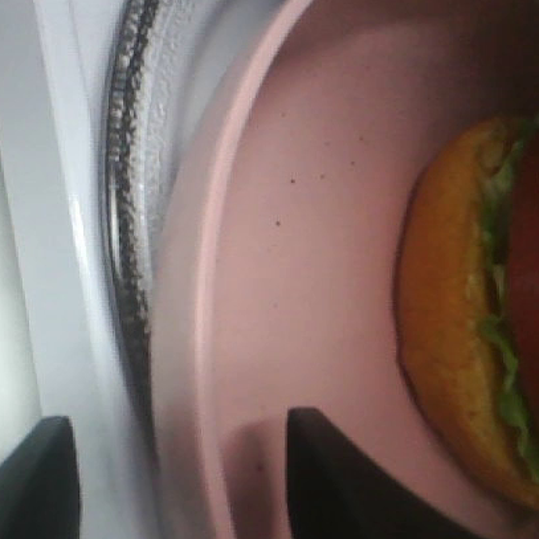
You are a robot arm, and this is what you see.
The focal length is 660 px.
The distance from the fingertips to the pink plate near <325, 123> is 96 millimetres.
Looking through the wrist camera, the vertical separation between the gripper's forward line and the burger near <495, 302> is 15 millimetres up.
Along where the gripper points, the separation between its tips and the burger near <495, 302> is 37 millimetres.
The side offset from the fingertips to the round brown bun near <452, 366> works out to 66 millimetres right.
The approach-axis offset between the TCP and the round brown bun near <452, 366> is 37 millimetres.
